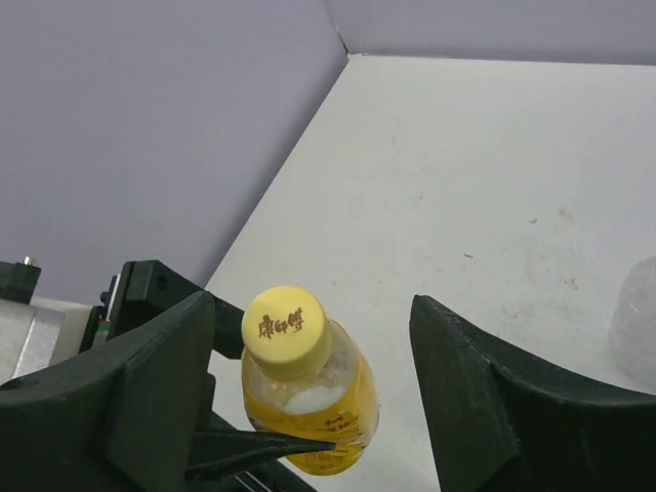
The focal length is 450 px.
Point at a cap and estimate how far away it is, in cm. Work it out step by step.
Pixel: (285, 323)
Endpoints: (265, 290), (308, 375)
Apparent size = √((308 − 265)² + (375 − 290)²) = 95 px
Actual size ≈ 3.4 cm
Distance = focal length × actual size ÷ apparent size = 450 × 3.4 ÷ 95 = 16.1 cm
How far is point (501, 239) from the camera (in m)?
0.581
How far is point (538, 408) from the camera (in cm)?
6.3
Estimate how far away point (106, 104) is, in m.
0.571
